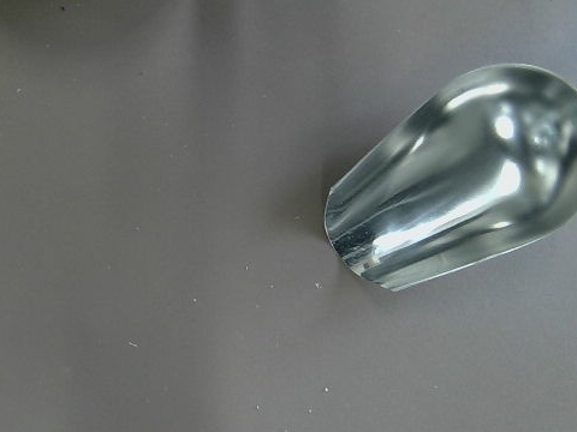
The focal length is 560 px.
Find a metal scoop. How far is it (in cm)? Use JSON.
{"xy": [491, 166], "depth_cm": 30.9}
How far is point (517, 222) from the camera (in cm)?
31.1
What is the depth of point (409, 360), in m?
0.34
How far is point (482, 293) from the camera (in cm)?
33.4
